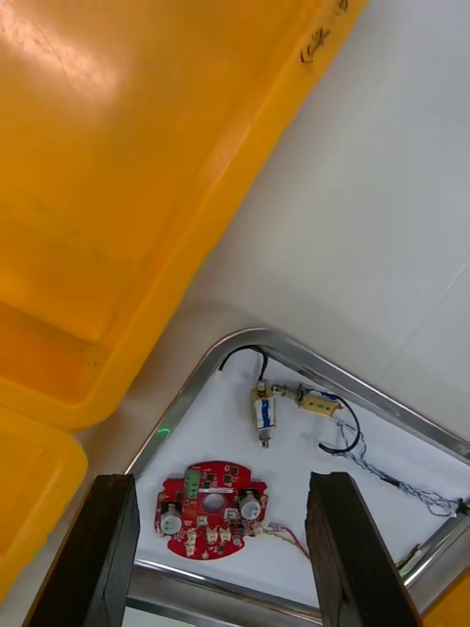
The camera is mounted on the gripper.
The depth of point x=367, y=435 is 32.8 centimetres.
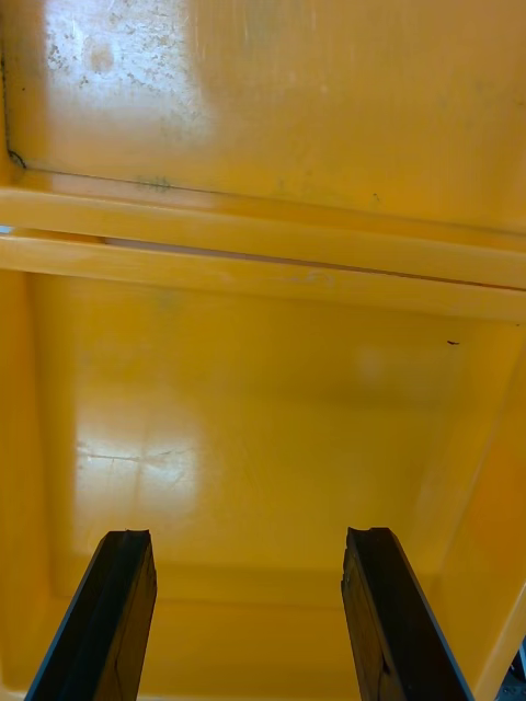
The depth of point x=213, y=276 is 18.1 centimetres.
